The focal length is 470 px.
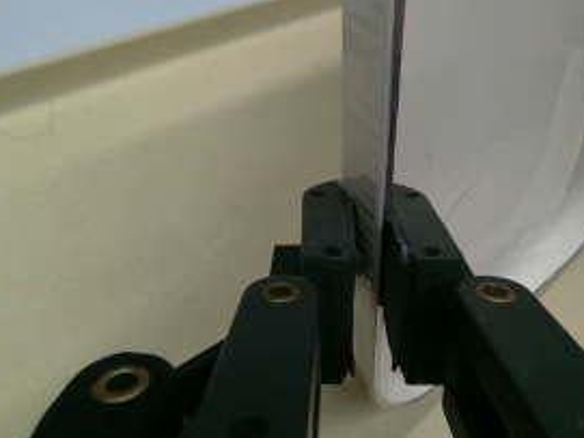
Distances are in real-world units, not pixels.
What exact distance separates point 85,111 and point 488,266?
0.526ft

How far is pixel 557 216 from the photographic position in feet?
0.62

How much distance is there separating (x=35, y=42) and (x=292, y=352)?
0.610 feet

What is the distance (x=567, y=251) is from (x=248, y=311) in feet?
0.56

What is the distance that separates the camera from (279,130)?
0.630 ft

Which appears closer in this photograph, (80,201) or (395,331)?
(395,331)

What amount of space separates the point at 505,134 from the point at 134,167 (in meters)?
0.13

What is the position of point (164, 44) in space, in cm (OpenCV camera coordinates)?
(-5.1, -7.0, 19.3)

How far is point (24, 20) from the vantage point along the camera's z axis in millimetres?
196

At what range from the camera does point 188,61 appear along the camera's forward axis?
200 mm

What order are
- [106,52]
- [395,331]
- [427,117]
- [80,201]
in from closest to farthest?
1. [395,331]
2. [427,117]
3. [80,201]
4. [106,52]

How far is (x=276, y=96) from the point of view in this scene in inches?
7.94

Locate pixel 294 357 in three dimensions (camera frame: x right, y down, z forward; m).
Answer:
(0.000, 0.018, 0.060)

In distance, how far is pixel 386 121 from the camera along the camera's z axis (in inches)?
3.38

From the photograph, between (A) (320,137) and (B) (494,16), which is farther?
(A) (320,137)

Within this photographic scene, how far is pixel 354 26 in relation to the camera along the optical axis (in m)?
0.09

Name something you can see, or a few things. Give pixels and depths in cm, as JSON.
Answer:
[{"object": "white plate", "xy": [507, 126], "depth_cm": 14.6}, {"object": "beige tray", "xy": [89, 212], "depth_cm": 15.6}]

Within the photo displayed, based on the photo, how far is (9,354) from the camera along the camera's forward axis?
130 millimetres
